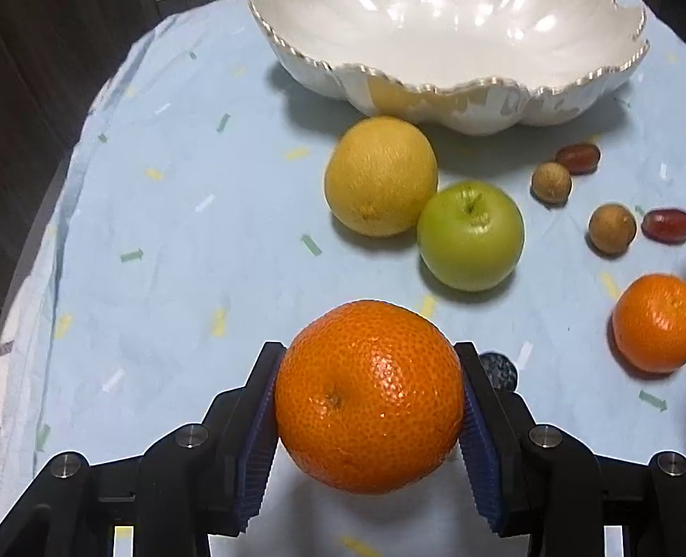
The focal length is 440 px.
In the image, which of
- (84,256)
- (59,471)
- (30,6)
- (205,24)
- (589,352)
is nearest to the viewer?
(59,471)

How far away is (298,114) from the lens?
0.905 feet

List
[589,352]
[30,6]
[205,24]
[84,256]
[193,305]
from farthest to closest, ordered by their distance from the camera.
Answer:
[30,6]
[205,24]
[84,256]
[193,305]
[589,352]

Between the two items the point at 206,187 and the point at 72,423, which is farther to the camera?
the point at 206,187

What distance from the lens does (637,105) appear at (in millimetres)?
259

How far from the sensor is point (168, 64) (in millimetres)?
328

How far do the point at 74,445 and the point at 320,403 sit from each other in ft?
0.518

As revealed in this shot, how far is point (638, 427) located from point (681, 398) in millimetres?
29

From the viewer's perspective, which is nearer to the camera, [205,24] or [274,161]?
[274,161]

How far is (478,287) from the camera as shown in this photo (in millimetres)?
185

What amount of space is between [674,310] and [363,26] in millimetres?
312

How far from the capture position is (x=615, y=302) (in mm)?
187

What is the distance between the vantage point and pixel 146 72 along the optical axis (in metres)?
0.324

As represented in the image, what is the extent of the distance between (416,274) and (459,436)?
11.6cm

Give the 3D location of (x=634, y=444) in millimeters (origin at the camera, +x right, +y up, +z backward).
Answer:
(123, -75, -151)

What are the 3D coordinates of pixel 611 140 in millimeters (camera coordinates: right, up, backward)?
(178, 89, -243)

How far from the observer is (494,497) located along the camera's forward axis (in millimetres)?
69

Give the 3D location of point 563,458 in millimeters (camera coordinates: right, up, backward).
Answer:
(39, -33, -68)

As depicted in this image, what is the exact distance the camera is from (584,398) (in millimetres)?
166

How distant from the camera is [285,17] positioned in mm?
275

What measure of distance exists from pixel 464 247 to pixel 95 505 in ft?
0.506

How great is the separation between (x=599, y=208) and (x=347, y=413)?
0.177m
